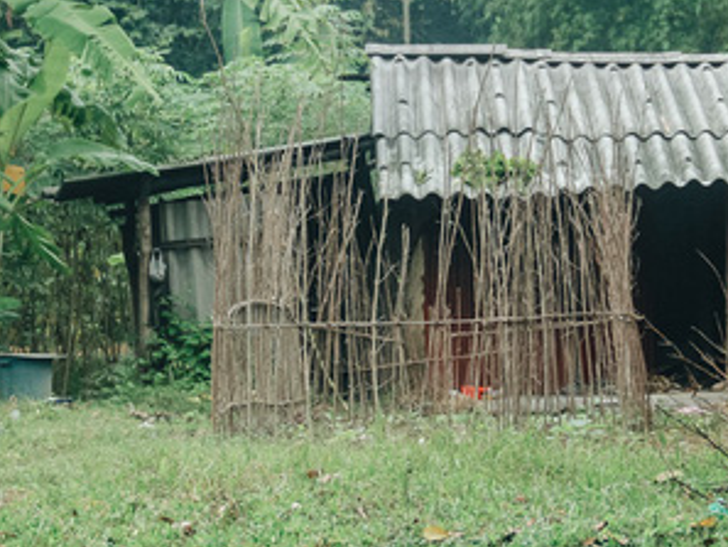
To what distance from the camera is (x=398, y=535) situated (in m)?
4.44

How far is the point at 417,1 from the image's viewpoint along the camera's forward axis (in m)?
26.0

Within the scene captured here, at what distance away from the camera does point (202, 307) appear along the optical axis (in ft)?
38.3

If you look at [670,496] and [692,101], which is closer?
[670,496]

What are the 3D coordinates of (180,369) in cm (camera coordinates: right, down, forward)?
(-156, 81, 1137)

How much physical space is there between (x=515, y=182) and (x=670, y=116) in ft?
12.7

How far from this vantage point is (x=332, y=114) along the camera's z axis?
15656mm

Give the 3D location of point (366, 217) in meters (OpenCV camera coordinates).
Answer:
(0.03, -0.49, 11.26)

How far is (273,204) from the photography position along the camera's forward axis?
6.98m

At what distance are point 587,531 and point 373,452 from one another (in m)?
1.82

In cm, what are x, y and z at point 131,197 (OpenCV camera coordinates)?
(-206, -68, 1175)

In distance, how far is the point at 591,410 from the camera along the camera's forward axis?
6.81 metres

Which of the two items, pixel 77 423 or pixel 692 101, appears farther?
pixel 692 101

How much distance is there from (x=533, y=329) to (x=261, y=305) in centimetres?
146

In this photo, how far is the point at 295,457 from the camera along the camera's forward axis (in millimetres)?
5883

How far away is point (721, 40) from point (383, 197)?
607 inches

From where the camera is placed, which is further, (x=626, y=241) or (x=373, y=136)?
(x=373, y=136)

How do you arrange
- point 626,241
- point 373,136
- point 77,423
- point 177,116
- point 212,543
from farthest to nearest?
point 177,116, point 373,136, point 77,423, point 626,241, point 212,543

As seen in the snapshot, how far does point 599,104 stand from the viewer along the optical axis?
35.2 feet

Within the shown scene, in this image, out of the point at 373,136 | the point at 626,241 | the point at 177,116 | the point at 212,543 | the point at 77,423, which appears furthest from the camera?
the point at 177,116

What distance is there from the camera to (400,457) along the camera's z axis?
570 cm

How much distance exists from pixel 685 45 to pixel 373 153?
44.7ft

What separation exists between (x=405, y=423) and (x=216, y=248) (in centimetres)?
143
